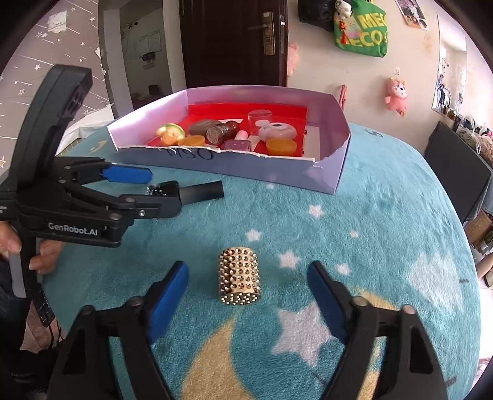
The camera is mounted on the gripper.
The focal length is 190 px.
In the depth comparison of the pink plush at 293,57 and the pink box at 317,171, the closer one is the pink box.
